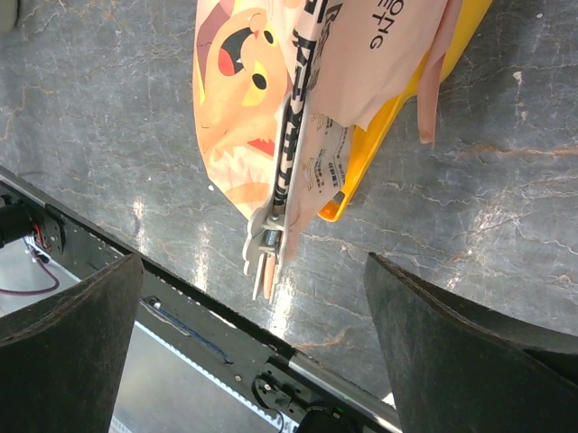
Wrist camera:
Can you tell how far the spot at column 9, row 172 is from the camera? Tell me briefly.
66.3 centimetres from the camera.

Does the spot at column 206, row 97 lie farther from the camera than the spot at column 106, row 233? Return a boolean.
false

How far is the spot at column 551, row 115 from where the picture was taken? Tell me briefly.
25.5 centimetres, roughly.

